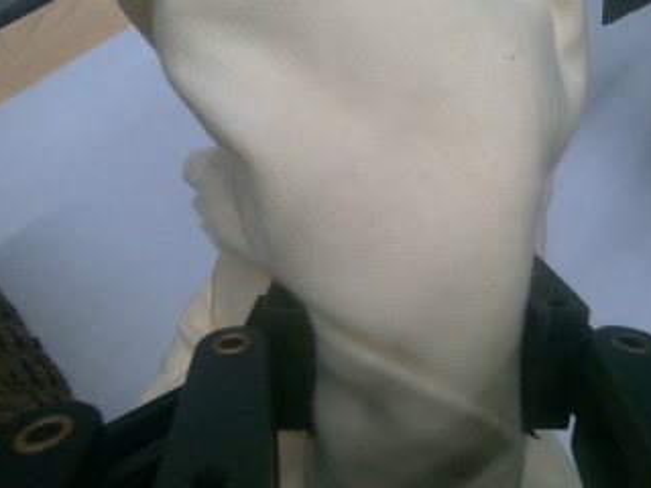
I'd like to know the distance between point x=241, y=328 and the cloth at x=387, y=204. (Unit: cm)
3.3 centimeters
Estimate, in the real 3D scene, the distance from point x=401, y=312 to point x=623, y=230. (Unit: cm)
34.8 centimeters
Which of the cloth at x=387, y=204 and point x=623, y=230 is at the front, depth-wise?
The cloth at x=387, y=204
